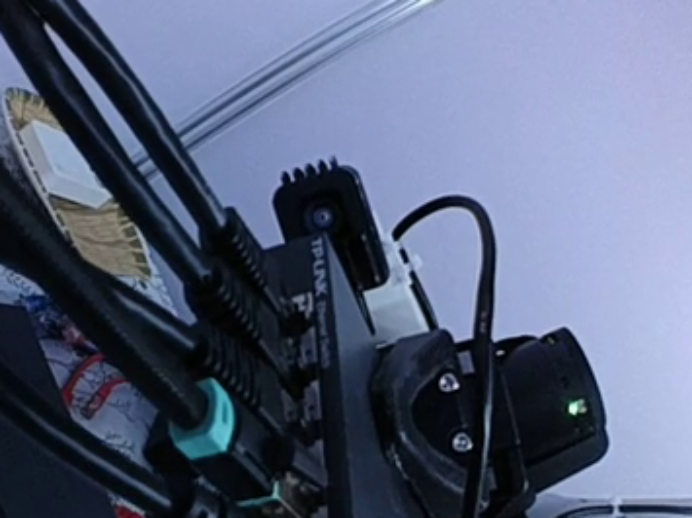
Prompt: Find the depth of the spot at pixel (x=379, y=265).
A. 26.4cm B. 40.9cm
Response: A.

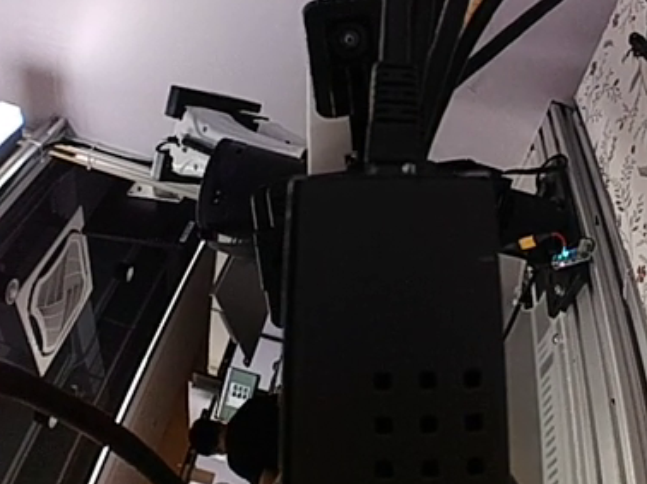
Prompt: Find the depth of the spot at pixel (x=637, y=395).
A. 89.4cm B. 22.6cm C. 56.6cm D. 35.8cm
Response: D.

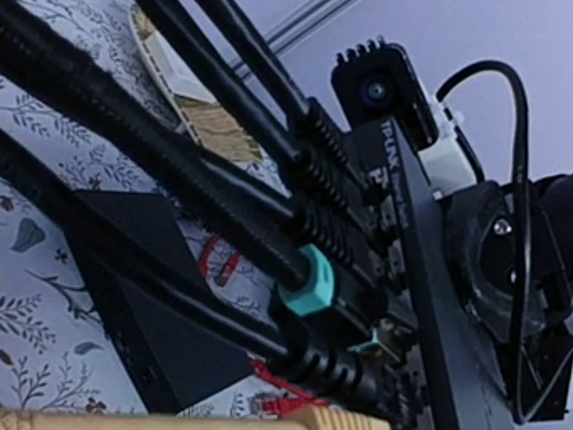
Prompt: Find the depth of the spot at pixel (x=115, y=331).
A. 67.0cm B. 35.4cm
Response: B.

